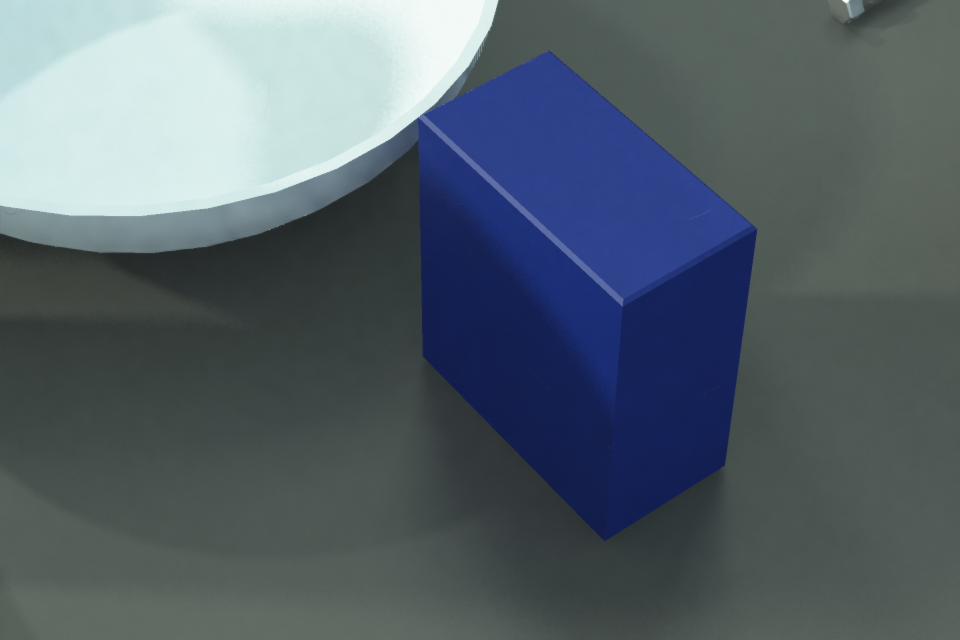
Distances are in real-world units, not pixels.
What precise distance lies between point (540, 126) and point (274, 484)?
0.096 metres

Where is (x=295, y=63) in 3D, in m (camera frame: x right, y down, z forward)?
(-0.045, -0.063, 0.562)

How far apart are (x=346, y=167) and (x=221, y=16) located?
106 millimetres

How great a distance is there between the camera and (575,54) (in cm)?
57.1

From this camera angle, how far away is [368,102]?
54.7 cm

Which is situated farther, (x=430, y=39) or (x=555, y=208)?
(x=430, y=39)

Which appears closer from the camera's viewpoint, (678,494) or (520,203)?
(520,203)

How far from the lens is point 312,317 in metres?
0.512

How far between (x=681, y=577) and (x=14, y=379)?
151 millimetres

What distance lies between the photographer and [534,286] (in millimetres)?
443

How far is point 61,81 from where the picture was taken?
1.829 feet

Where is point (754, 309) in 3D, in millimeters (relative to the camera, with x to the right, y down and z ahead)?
(61, -2, 515)

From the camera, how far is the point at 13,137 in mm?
544

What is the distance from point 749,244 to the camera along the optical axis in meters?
0.433

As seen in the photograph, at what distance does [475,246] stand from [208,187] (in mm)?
100

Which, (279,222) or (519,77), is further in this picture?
(279,222)

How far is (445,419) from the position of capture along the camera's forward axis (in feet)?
1.617
